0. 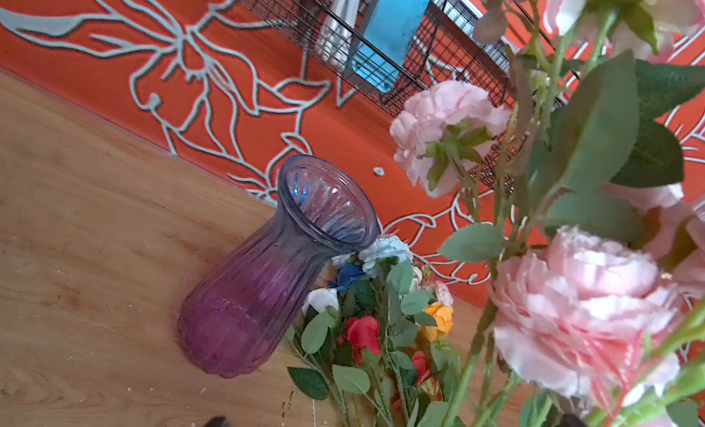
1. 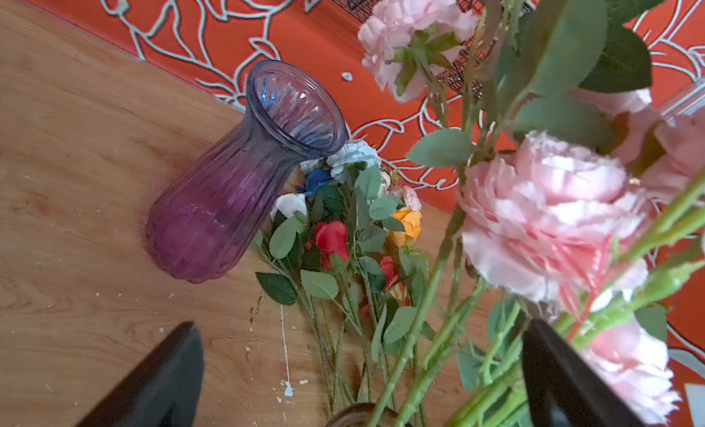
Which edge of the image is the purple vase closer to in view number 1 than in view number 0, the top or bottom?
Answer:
top
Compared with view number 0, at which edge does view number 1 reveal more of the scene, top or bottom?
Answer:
bottom
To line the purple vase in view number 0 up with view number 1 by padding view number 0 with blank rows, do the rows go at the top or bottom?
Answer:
bottom
